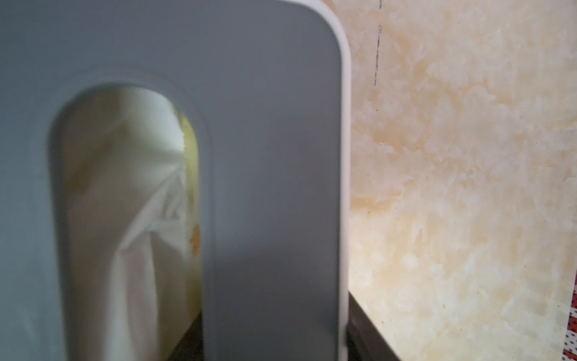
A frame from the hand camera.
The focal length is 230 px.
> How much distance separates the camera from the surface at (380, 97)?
Approx. 18.0 centimetres
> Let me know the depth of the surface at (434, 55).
Approx. 19.8 centimetres
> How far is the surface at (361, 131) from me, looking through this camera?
Approx. 17.5 centimetres
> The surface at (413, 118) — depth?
Approx. 19.3 centimetres
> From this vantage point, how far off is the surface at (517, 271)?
Approx. 25.7 centimetres
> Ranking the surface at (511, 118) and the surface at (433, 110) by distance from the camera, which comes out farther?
The surface at (511, 118)
